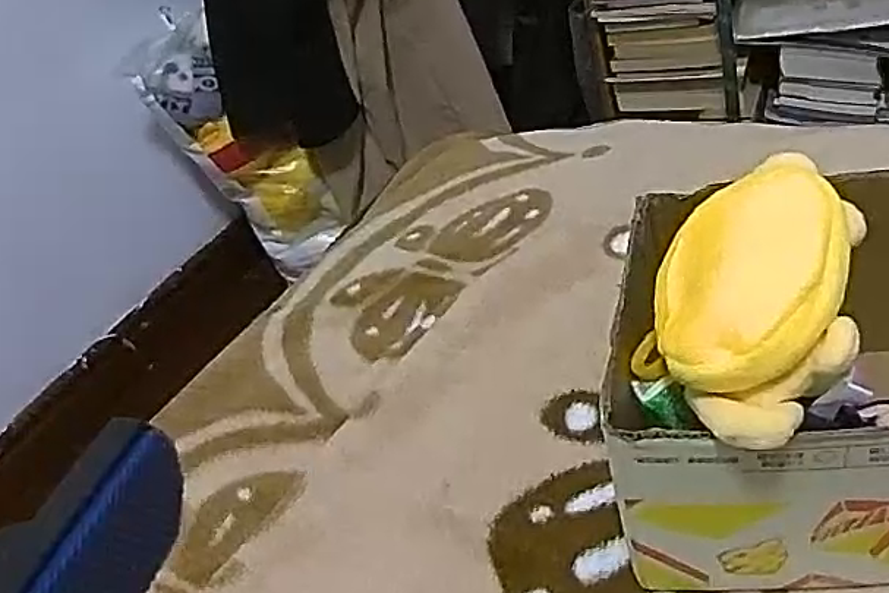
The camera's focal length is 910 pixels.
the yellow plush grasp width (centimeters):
8.5
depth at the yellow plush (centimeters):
27.4
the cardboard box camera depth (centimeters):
30.4
